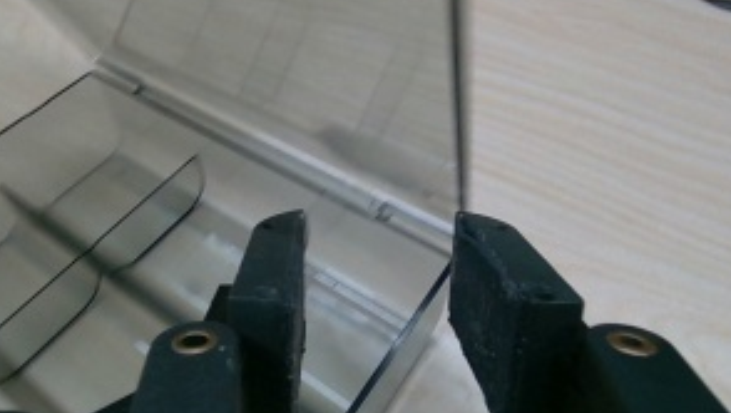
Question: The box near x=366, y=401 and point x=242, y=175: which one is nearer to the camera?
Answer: The box near x=366, y=401.

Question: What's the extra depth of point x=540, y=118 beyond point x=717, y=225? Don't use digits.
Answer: Forty-three millimetres.

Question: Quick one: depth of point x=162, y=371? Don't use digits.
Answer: Sixty-two millimetres.

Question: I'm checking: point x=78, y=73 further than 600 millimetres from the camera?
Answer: No.

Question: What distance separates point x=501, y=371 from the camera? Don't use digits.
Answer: Eighty millimetres.

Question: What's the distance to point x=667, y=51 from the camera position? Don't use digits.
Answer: Three hundred fifteen millimetres.

